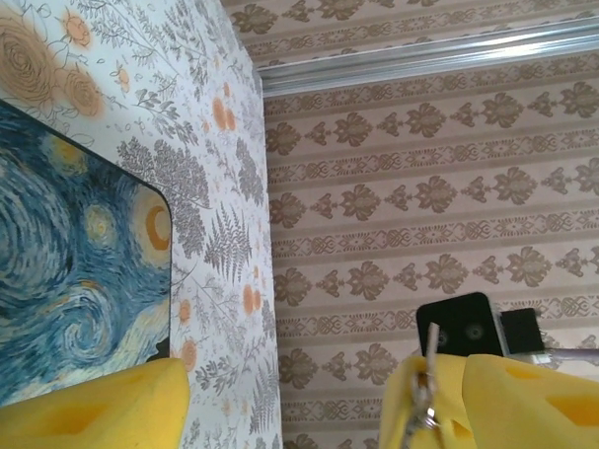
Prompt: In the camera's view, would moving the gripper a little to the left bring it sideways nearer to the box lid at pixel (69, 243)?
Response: yes

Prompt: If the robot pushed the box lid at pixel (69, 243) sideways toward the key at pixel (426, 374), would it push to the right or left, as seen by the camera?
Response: right

